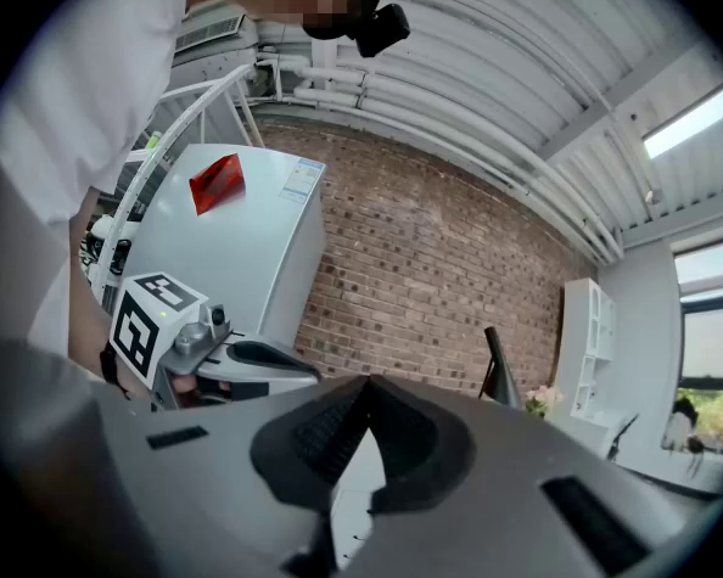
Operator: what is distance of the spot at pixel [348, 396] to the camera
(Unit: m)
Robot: 0.088 m
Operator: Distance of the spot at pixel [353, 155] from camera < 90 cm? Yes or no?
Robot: no
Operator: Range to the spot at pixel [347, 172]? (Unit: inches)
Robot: 43.8 in
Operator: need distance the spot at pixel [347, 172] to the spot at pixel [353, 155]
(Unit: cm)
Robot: 17.7 cm
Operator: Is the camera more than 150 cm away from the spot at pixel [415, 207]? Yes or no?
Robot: no
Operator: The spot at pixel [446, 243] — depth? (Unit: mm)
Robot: 1120 mm
